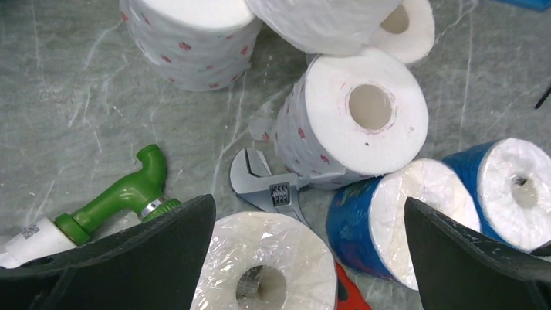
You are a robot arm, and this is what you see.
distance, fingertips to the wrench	18.6 centimeters
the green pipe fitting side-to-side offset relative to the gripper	left: 14.9 centimeters
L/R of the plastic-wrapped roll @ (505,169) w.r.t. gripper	right
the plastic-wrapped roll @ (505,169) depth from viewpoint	32.0 centimeters
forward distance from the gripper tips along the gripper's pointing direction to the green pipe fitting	7.6 centimeters
